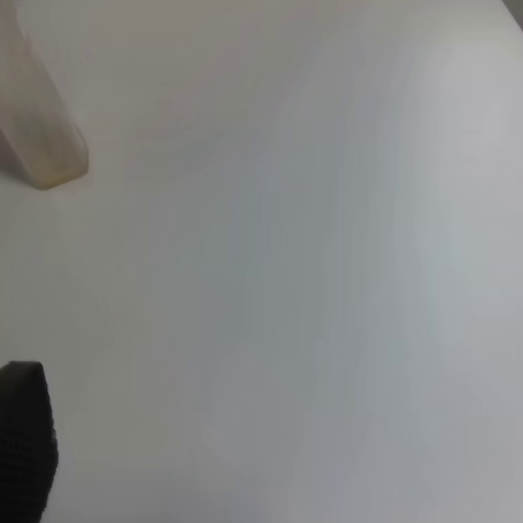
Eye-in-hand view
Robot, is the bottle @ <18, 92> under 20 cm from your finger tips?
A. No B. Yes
A. No
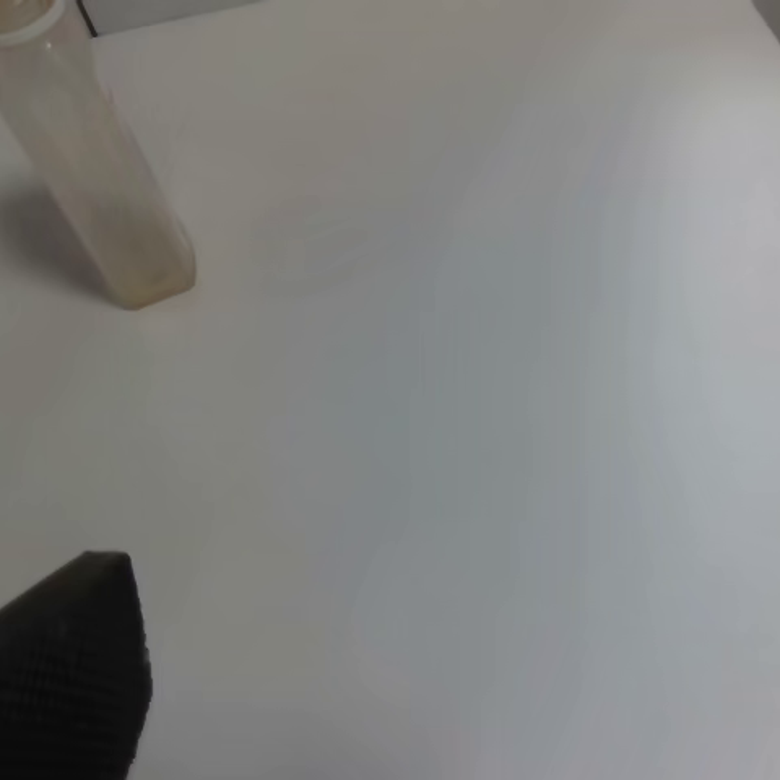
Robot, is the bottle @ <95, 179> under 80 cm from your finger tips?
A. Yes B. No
A. Yes
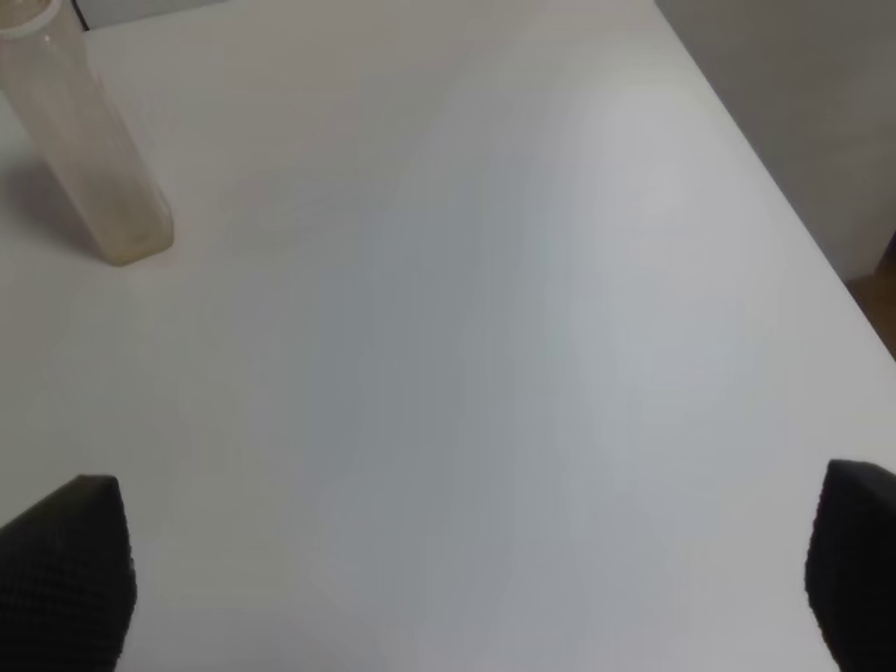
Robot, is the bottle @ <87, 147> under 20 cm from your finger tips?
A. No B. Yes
A. No
